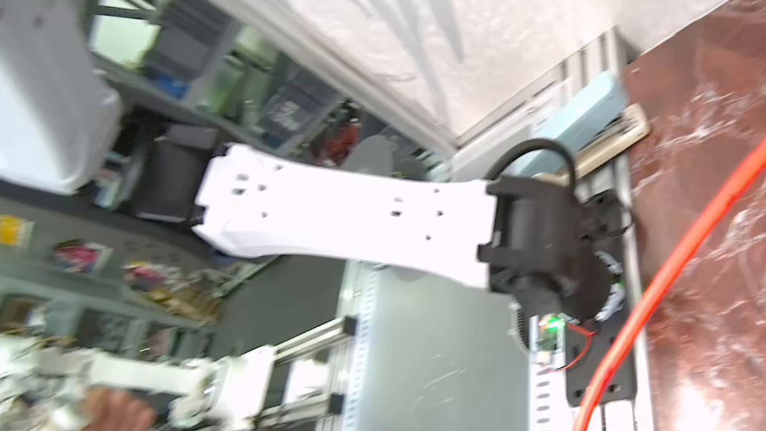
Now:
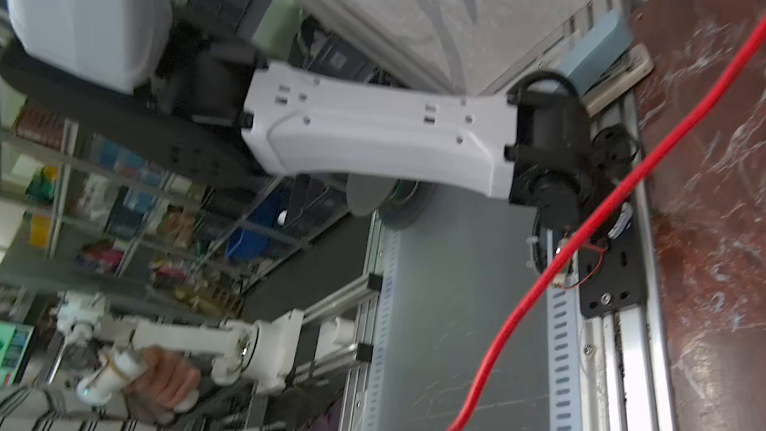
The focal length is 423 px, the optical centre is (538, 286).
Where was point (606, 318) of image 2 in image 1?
[593, 408]
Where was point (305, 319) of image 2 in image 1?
[277, 356]
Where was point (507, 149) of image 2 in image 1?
[481, 248]
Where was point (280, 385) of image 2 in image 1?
[247, 427]
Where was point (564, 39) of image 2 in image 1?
[555, 85]
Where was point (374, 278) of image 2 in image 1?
[349, 321]
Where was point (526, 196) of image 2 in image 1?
[504, 287]
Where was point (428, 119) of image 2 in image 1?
[396, 212]
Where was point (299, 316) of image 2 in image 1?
[270, 351]
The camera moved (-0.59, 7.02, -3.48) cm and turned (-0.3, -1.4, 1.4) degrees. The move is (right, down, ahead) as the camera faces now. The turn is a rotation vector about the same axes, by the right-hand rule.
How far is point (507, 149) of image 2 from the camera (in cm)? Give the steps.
Same point in image 1: (481, 248)
Lens distortion: small, but non-square pixels can throw off triangulation
Estimated depth ~ 32.3 cm
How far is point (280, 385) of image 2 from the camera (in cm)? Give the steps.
Same point in image 1: (247, 427)
Lens distortion: small, but non-square pixels can throw off triangulation
Estimated depth ~ 83.9 cm
